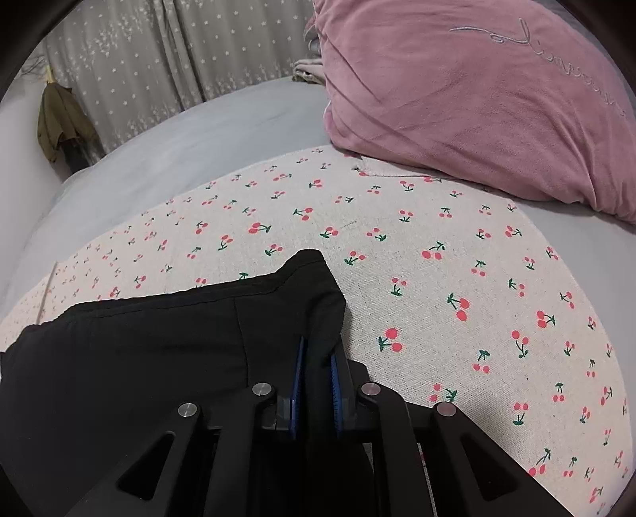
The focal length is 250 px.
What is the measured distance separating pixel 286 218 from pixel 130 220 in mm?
234

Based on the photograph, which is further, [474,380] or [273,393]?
[474,380]

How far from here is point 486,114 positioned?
0.482 ft

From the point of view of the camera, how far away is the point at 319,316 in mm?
125

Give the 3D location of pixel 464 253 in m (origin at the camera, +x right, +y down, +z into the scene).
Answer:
(0.107, -0.016, 0.152)

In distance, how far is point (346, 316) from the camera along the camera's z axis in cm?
13.9

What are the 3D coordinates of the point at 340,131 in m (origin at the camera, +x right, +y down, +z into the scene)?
(0.026, -0.169, 0.246)

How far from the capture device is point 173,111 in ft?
4.885

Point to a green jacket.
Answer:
(60, 123)

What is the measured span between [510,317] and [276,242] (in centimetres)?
17.8

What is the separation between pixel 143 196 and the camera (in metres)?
0.284

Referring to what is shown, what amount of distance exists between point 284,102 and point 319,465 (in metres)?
0.631

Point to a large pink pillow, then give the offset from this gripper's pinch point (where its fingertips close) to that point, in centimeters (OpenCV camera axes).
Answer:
(477, 100), offset (15.0, -20.3, 1.5)

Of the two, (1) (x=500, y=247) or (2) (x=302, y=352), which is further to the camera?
(1) (x=500, y=247)

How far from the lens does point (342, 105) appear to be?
0.733 feet

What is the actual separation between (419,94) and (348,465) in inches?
11.14

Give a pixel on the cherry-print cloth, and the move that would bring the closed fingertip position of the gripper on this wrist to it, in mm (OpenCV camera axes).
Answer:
[437, 278], offset (77, -34, 15)

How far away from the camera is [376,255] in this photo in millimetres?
162

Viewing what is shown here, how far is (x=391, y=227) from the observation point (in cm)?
17.5

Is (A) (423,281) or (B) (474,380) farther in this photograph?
(A) (423,281)
